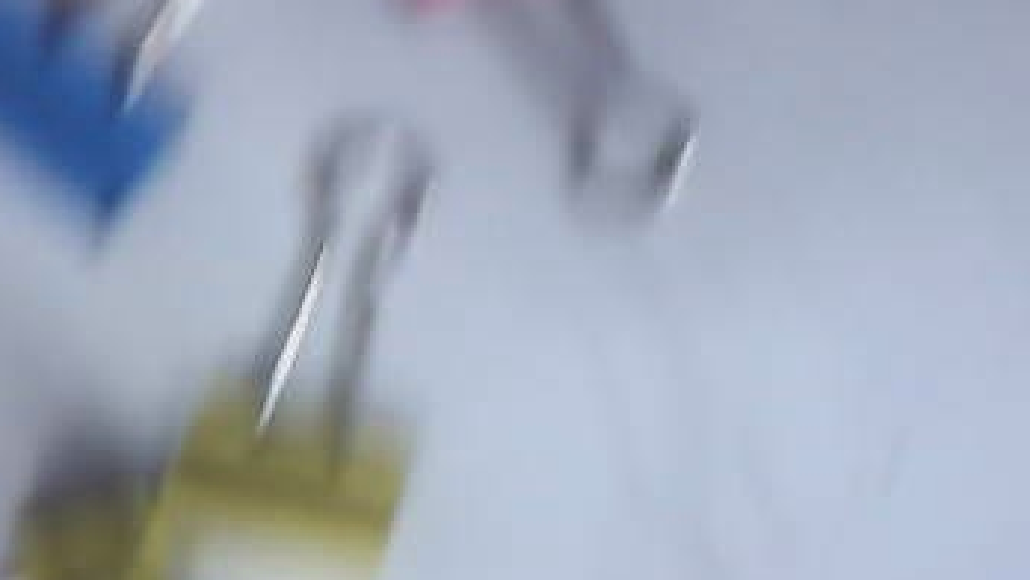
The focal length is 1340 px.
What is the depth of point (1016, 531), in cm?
17.3
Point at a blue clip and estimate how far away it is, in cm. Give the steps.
Pixel: (25, 66)
Edge pixels: (8, 142), (98, 36)
Size in the image = sqrt((98 - 8)^2 + (142 - 36)^2) = 139 px
True size: about 1.5 cm
Depth = focal length * true size / size in the image = 1340 * 1.5 / 139 = 14.5 cm
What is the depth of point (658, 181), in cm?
16.3
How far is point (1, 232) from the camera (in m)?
0.153
